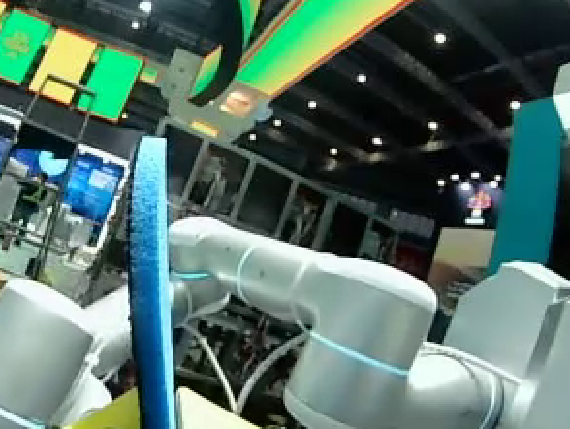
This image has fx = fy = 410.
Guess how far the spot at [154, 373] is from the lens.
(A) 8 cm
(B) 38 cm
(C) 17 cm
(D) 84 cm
(A) 8 cm
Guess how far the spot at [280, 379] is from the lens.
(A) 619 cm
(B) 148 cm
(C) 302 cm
(C) 302 cm
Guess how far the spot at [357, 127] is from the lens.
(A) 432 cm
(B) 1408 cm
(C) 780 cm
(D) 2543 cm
(C) 780 cm
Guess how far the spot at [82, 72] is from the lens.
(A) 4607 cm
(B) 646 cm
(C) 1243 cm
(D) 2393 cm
(B) 646 cm
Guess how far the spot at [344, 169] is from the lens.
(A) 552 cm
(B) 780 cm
(B) 780 cm
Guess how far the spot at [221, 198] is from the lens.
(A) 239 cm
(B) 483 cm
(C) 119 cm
(A) 239 cm
